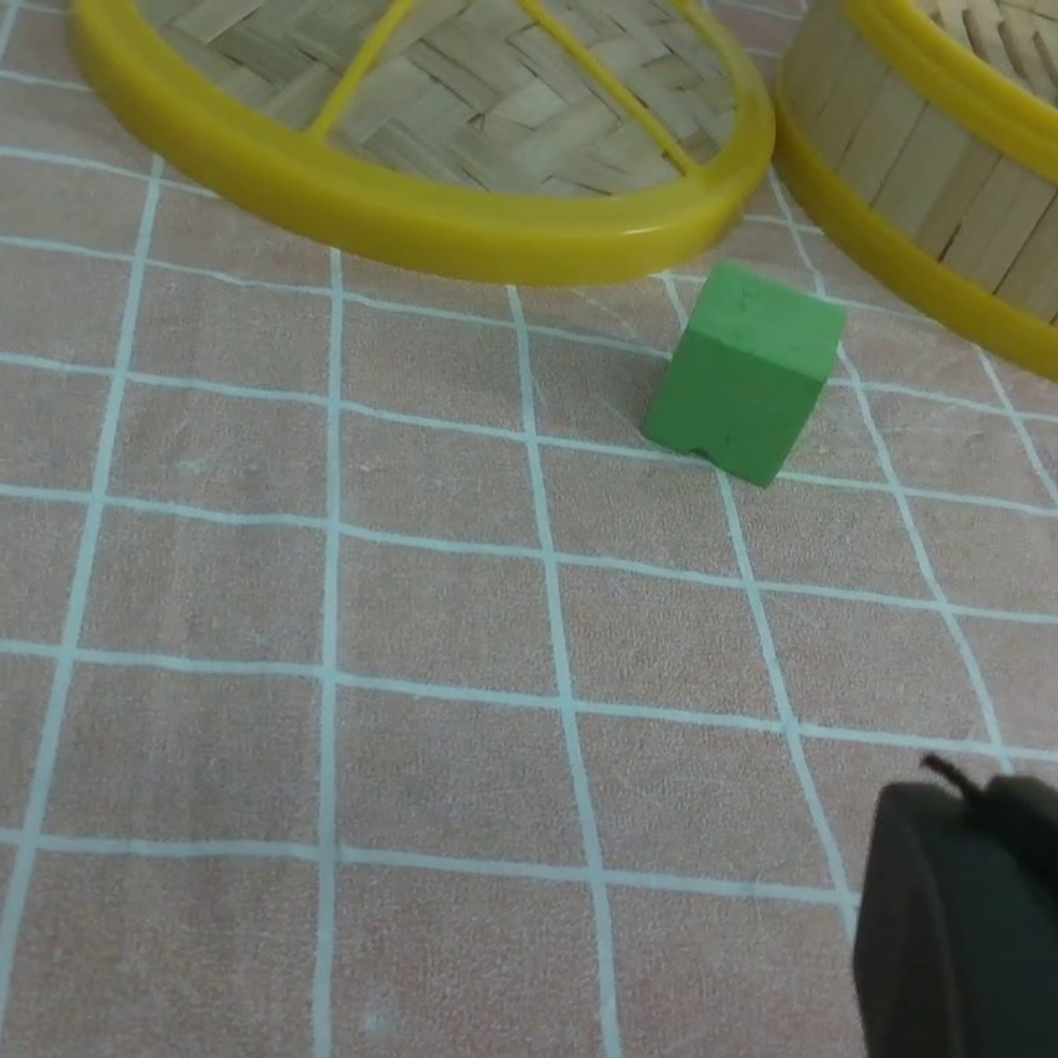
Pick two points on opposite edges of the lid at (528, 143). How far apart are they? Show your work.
Actual size ≈ 19.5 cm
Endpoints: (146, 143), (770, 143)
Apparent size = 770 − 146 = 624 px
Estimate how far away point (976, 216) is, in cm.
38.2
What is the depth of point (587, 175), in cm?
37.4
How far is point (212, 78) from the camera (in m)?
0.360
